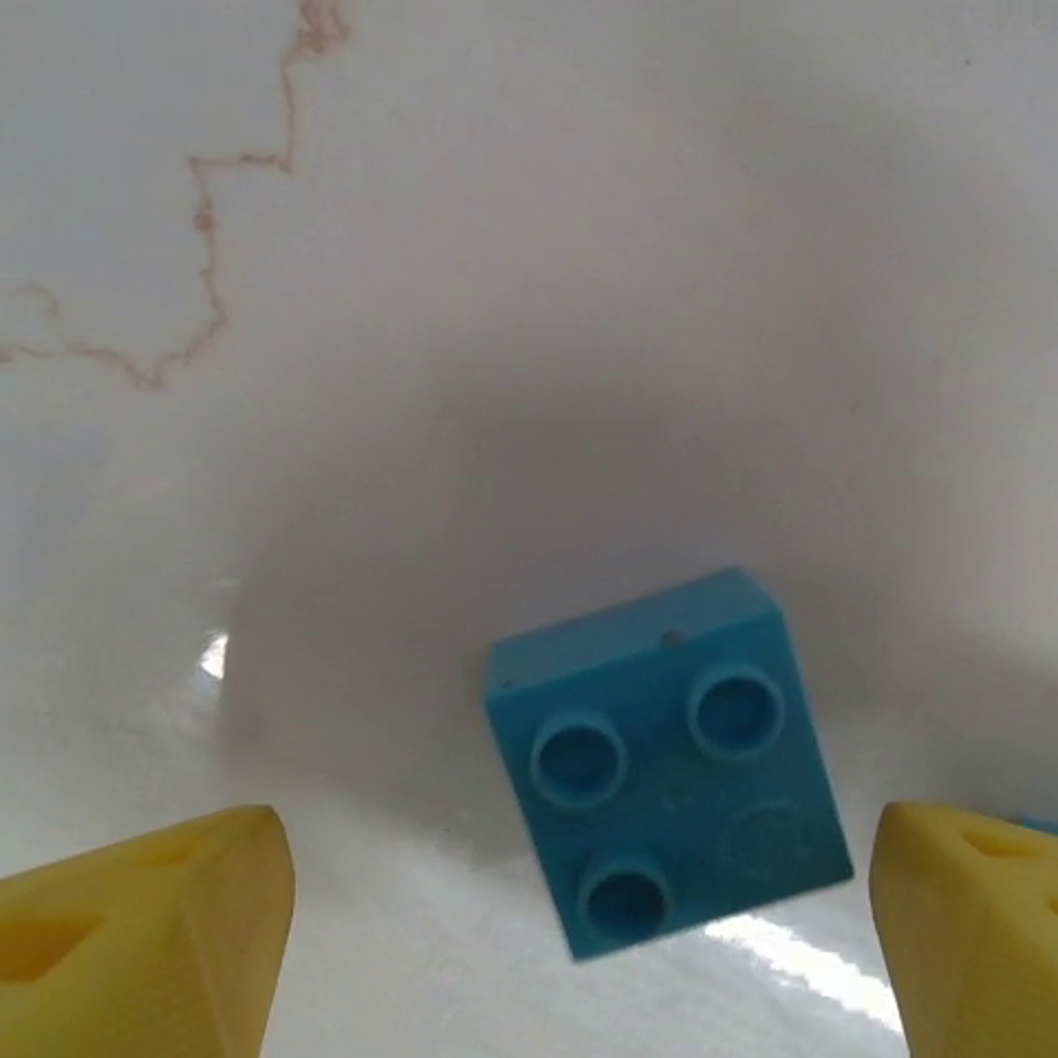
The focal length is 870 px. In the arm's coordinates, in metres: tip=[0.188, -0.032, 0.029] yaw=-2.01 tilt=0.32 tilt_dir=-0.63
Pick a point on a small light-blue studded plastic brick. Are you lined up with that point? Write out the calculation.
Small light-blue studded plastic brick: pixel (664, 761)
Spot straight below the gripper: (579, 850)
Error right in the picture ≈ 0.007 m
Error up in the picture ≈ 0.012 m
Picture right, in the arm's axes = (cos(yaw), sin(yaw)) = (cos(-2.01), sin(-2.01)) = (-0.425, -0.905)
Picture up, in the arm's axes = (-sin(yaw), cos(yaw)) = (0.905, -0.425)
Move = error right * picture right + error up * picture up = 0.007 * (-0.425, -0.905) + 0.012 * (0.905, -0.425) = (0.008, -0.011) m
Goal = tip + move = (0.188, -0.032) + (0.008, -0.011) = (0.196, -0.043) m
Distance to move = sqrt(0.008^2 + (-0.011)^2) = 0.014 m
Lined up (within 0.02 m)? 0.014 < 0.02, so yes
